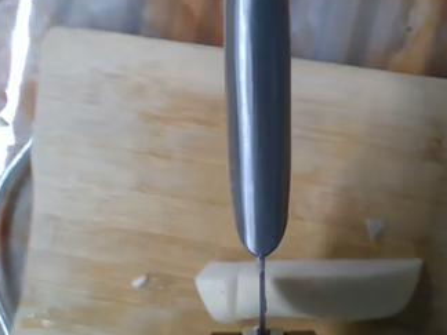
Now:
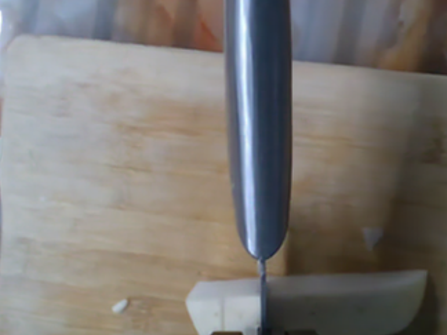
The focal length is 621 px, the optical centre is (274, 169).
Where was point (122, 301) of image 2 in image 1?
[141, 277]
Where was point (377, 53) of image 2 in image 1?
[385, 55]
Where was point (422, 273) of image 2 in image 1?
[418, 262]
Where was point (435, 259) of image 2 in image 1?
[432, 250]
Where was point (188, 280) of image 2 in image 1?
[202, 260]
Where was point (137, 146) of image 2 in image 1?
[159, 135]
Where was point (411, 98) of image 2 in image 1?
[415, 99]
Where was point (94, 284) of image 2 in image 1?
[116, 260]
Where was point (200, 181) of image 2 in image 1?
[217, 169]
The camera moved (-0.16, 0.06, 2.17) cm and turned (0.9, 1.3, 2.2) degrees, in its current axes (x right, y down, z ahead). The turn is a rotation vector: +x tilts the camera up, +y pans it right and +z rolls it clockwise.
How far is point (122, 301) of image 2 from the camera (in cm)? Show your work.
Same point in image 1: (141, 277)
Lens distortion: small
With the camera's turn undone = (141, 277) rotated by (-0.9, -1.3, -2.2) degrees = (130, 293)
Shift in x = 130 - 122 = 8 px, too small to triangulate
Estimated depth: about 29.6 cm
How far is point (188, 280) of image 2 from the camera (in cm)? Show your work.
Same point in image 1: (202, 260)
Lens distortion: small
With the camera's turn undone = (202, 260) rotated by (-0.9, -1.3, -2.2) degrees = (191, 273)
Shift in y = 273 - 280 = -7 px, too small to triangulate
Estimated depth: about 29.1 cm
